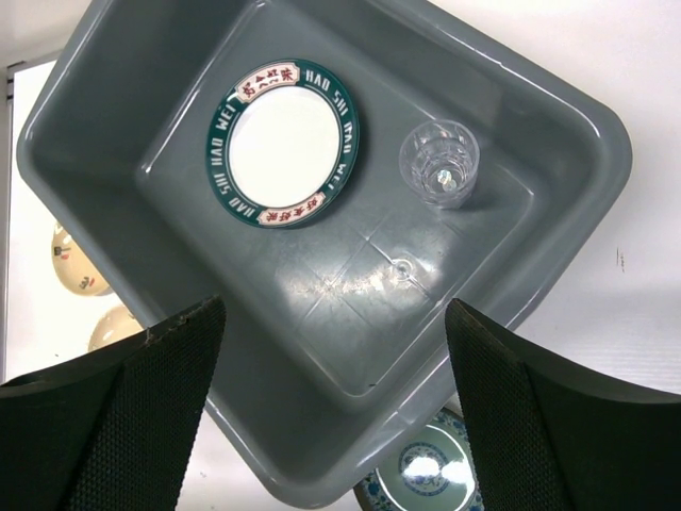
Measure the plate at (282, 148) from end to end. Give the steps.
Physical span ≈ 19.5 cm
Opposite edges: (283, 61), (283, 227)
Apparent span = 227 - 61 = 166 px
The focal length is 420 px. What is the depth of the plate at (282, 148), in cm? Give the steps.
Depth = focal length × physical span / apparent span = 420 × 19.5 / 166 = 49.3 cm
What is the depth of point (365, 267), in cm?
46.2
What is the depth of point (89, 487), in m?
0.075
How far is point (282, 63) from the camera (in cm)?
48.6
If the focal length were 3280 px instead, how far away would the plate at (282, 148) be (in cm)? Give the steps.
Depth = focal length × physical span / apparent span = 3280 × 19.5 / 166 = 385.3 cm
